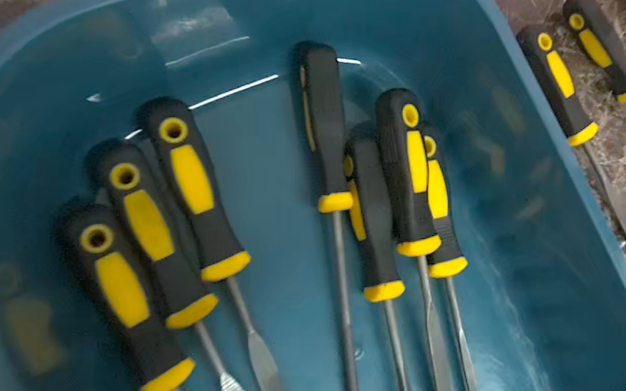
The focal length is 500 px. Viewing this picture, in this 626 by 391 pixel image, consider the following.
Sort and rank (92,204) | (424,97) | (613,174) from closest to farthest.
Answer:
(92,204) → (424,97) → (613,174)

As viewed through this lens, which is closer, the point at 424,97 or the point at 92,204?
the point at 92,204

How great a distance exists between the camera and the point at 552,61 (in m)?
0.226

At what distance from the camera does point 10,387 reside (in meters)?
0.125

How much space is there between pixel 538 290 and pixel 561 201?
0.045 meters

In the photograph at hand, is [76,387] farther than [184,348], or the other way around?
[184,348]

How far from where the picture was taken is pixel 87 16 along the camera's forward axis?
14.1 centimetres

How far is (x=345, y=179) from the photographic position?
0.195 m

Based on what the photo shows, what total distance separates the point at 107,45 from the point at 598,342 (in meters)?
0.187

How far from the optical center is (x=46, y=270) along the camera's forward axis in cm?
17.1

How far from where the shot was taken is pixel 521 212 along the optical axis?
0.610 ft

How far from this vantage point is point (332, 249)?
20.3 cm

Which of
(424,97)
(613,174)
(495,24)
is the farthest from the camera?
(613,174)

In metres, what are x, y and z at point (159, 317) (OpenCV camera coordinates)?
(-0.047, 0.036, 0.180)

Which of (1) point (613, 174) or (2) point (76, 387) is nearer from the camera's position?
(2) point (76, 387)

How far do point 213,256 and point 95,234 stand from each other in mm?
36

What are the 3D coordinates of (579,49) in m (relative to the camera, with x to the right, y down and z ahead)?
(0.146, -0.075, 0.248)

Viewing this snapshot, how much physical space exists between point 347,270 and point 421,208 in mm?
36

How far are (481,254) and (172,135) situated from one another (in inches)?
5.09

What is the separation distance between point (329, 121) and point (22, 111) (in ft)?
0.301

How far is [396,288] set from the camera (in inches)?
7.50

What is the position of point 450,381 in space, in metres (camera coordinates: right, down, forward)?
(0.057, 0.070, 0.200)

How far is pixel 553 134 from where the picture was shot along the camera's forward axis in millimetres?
158
